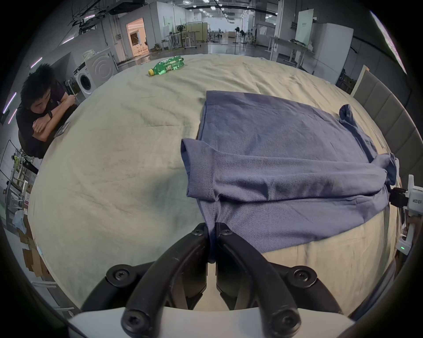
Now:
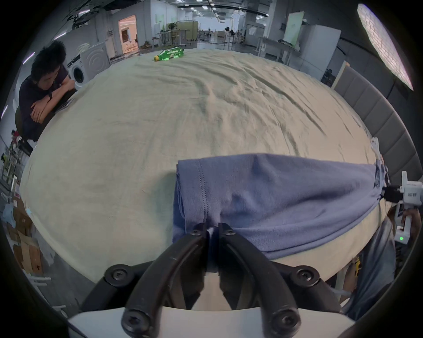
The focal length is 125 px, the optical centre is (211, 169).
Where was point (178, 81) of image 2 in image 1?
[159, 120]
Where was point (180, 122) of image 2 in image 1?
[149, 218]
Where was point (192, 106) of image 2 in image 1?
[165, 183]
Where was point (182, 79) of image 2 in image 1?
[164, 116]
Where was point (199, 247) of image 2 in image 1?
on the gripper
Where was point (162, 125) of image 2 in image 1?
[130, 218]
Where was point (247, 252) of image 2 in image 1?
on the gripper
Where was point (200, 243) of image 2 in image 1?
on the gripper
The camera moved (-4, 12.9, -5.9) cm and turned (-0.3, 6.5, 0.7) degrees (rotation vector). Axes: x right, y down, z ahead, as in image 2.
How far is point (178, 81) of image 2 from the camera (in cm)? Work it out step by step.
In image 1: (159, 120)
Lens distortion: too large to triangulate
Estimated depth ≈ 25.8 cm
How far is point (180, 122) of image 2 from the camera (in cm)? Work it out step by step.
In image 1: (149, 218)
Lens distortion: too large to triangulate
Estimated depth ≈ 17.9 cm
